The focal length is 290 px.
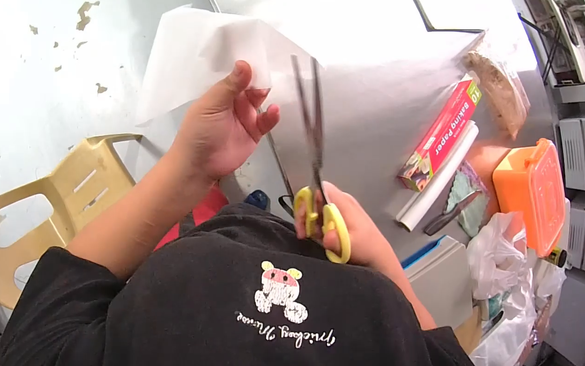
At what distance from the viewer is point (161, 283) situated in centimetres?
16.7

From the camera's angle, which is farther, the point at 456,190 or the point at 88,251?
the point at 456,190

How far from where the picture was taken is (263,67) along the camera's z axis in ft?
0.709

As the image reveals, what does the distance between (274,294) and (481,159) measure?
68.0 centimetres

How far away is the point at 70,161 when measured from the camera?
0.761 m

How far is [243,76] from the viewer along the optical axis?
21.5 centimetres

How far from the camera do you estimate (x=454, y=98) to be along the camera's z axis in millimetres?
572

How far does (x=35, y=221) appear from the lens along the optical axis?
1150 mm

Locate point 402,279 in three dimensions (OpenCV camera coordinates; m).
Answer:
(0.138, 0.112, 0.313)

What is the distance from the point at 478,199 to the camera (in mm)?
607

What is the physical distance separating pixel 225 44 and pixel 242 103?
6.1 cm

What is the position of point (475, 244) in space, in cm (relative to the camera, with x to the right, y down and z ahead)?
(45.8, 13.3, 57.9)

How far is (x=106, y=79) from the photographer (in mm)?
1173

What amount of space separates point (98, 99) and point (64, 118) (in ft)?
0.810

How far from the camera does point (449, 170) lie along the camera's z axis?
55.5 cm

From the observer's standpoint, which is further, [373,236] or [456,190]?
[456,190]

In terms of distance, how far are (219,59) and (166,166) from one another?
0.361 feet

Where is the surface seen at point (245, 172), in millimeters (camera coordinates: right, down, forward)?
(-213, -49, 1299)

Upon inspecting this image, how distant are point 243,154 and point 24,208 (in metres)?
1.695

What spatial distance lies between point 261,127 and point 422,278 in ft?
1.434
